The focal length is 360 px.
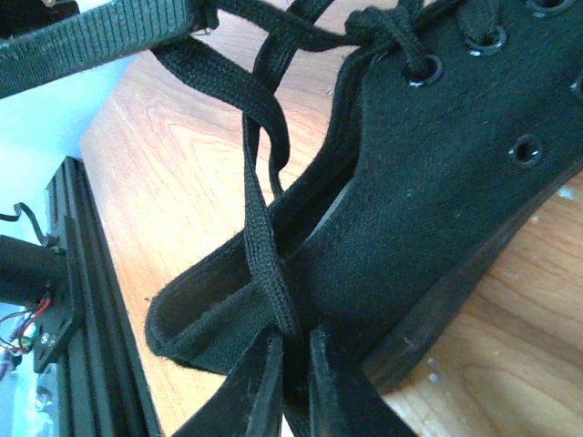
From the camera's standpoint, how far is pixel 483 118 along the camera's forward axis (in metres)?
0.083

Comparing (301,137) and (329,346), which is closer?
(329,346)

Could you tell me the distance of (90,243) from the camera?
1.215 ft

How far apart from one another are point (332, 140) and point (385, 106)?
23 millimetres

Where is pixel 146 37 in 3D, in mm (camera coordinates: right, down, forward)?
(-30, -37, 73)

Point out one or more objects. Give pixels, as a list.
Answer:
- black lace [260, 228]

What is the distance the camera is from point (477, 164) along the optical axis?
3.29 inches

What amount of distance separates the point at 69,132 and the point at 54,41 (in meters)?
0.615

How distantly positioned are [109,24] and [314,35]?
0.044 metres

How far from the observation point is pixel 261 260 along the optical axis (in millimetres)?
87

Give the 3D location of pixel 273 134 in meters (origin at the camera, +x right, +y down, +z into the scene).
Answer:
(-0.005, -0.022, 0.095)

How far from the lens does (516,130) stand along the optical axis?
0.270ft

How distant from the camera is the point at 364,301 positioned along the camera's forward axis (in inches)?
3.57

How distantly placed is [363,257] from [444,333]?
55 mm

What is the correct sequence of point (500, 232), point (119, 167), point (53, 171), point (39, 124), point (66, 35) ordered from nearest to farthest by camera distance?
1. point (66, 35)
2. point (500, 232)
3. point (119, 167)
4. point (39, 124)
5. point (53, 171)

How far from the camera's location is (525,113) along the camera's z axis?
0.082 metres

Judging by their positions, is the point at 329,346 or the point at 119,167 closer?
the point at 329,346

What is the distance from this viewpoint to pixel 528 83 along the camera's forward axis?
0.082m
